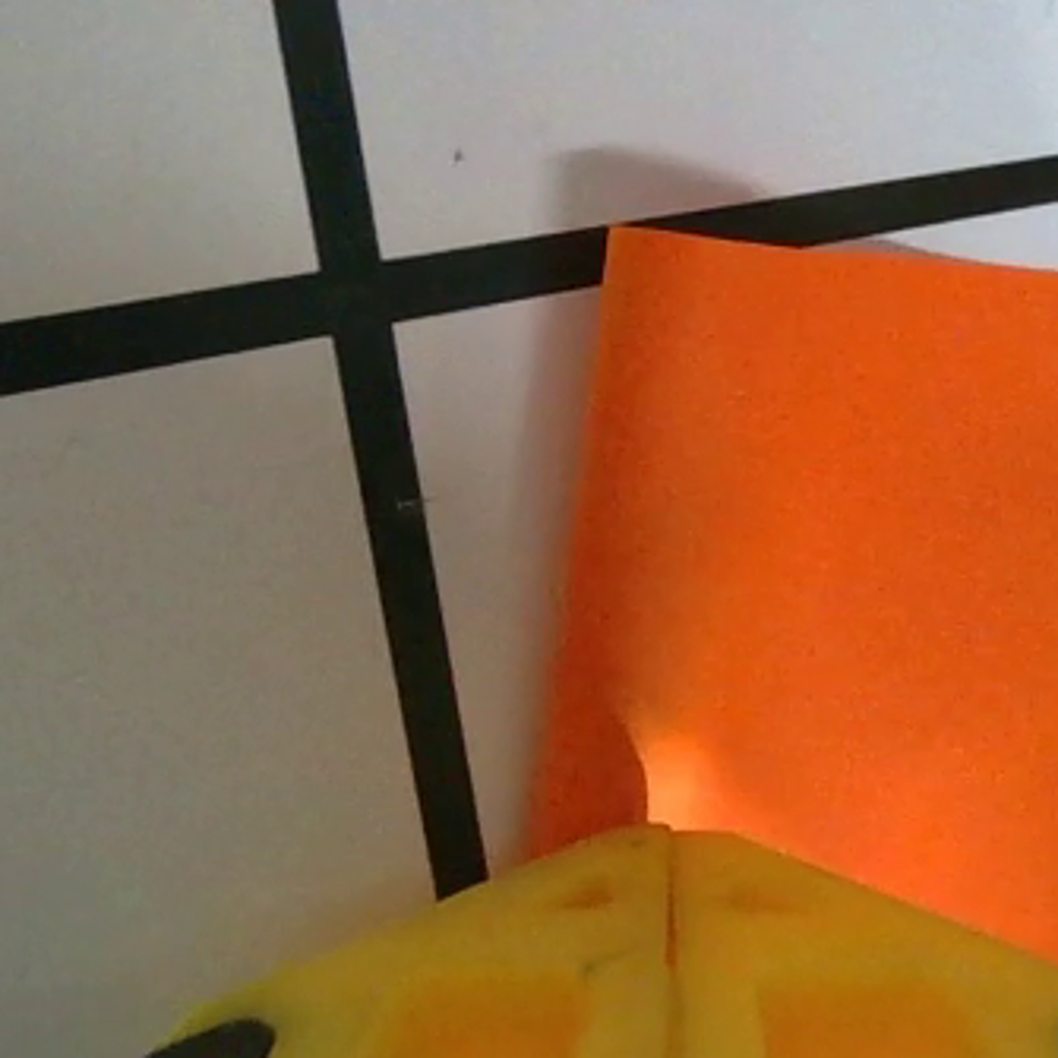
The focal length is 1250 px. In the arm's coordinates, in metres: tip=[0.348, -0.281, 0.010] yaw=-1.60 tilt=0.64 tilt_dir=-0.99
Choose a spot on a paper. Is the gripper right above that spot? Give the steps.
Paper: pixel (964, 589)
Going straight down, the gripper lands at: (655, 885)
Offset right in the image ≈ 0.030 m
Offset up in the image ≈ 0.020 m
Image right, in the arm's axes = (cos(yaw), sin(yaw)) = (cos(-1.60), sin(-1.60)) = (-0.029, -1.000)
Image up, in the arm's axes = (-sin(yaw), cos(yaw)) = (1.000, -0.029)
Move = offset right × image right + offset up × image up = 0.030 × (-0.029, -1.000) + 0.020 × (1.000, -0.029) = (0.019, -0.031) m
Goal = tip + move = (0.348, -0.281) + (0.019, -0.031) = (0.367, -0.312) m
Length of the move = √(0.019² + (-0.031)²) = 0.036 m
Lined up (within 0.02 m)? 0.036 ≥ 0.02, so no
